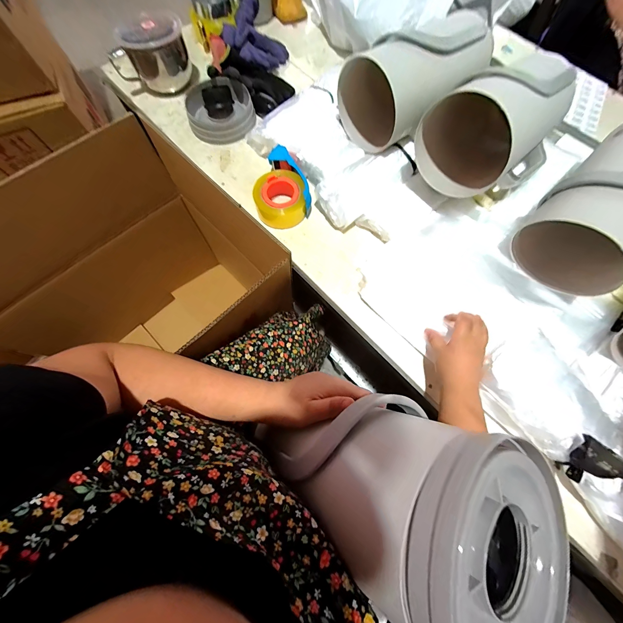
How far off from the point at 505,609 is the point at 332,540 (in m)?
0.123

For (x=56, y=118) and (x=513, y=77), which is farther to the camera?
(x=56, y=118)

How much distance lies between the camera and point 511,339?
0.447 meters

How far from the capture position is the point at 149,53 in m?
0.602

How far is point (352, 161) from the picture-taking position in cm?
58.0

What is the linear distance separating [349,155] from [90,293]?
0.847 m

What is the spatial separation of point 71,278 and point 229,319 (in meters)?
0.596

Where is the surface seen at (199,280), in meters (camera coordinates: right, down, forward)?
(-0.468, -0.128, 1.166)

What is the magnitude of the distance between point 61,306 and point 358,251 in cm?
86.2

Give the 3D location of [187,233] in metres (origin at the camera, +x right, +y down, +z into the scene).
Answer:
(-0.426, -0.267, 0.960)

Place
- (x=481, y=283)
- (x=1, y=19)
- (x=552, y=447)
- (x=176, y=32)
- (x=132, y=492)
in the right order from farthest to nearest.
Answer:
(x=1, y=19), (x=176, y=32), (x=481, y=283), (x=552, y=447), (x=132, y=492)

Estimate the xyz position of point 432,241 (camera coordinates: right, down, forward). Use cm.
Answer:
(23.1, -13.4, 53.0)

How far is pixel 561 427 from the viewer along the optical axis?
0.403 meters

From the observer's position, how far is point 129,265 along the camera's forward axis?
883 millimetres

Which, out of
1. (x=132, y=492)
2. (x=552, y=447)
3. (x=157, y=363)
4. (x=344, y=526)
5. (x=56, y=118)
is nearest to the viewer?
(x=132, y=492)

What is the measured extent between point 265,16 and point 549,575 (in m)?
1.206

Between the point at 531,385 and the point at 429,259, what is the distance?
26.0 centimetres

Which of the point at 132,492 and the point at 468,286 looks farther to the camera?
the point at 468,286

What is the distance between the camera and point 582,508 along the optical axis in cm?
43.5

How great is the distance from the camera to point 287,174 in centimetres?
56.4

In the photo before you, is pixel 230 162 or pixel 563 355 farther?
pixel 230 162

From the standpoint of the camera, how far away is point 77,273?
76.4 cm

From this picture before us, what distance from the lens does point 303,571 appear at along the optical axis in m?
0.213
